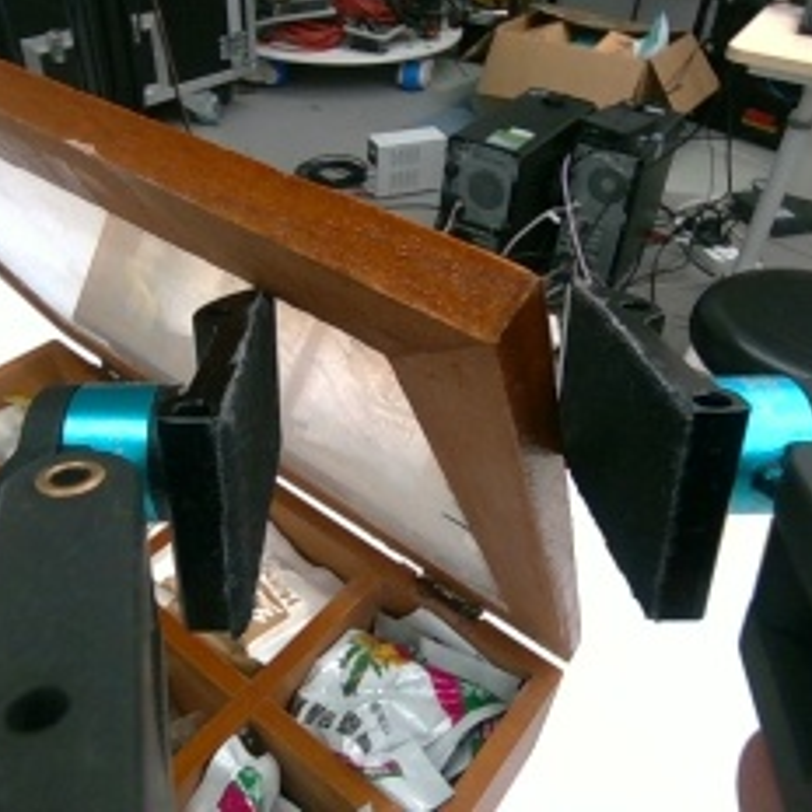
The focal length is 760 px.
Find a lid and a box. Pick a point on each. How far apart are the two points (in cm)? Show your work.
Lid: pixel (400, 355), depth ≈ 10.2 cm
Box: pixel (544, 54), depth ≈ 230.6 cm
Offset across the image ≈ 116.0 cm
Depth offset = 230.6 − 10.2 = 220.4 cm
Straight-line distance = √(offset across the image² + depth offset²) = √(116.0² + 220.4²) = 249.1 cm
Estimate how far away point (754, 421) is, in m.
0.083
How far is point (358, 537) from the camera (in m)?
0.260
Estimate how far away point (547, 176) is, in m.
1.565
